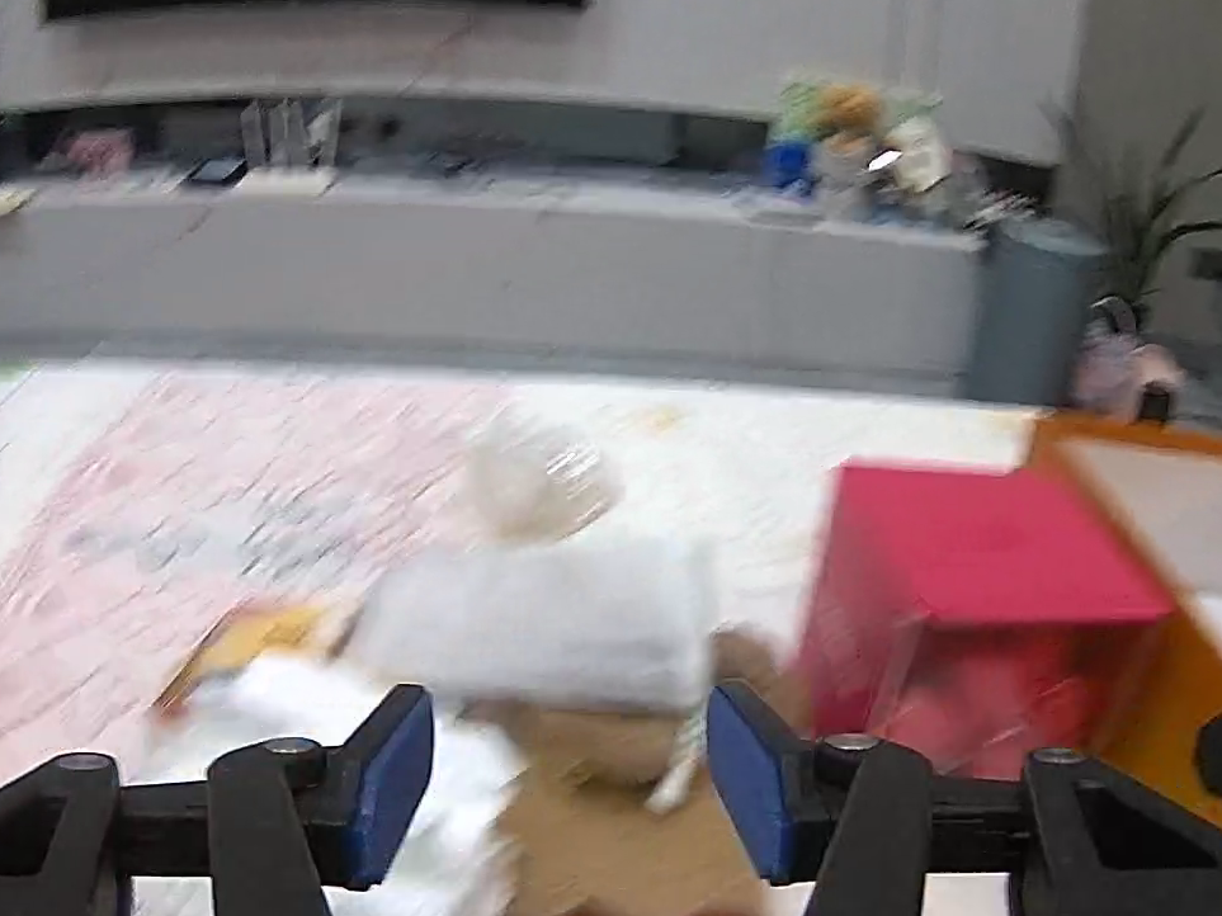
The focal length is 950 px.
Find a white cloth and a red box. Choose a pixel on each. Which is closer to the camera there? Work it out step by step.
White cloth: pixel (591, 618), depth: about 35.2 cm
Red box: pixel (980, 618), depth: about 29.6 cm
Depths: 29.6 < 35.2
Answer: red box
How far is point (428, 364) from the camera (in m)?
1.834
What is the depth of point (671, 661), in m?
0.337
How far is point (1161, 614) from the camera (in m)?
0.301
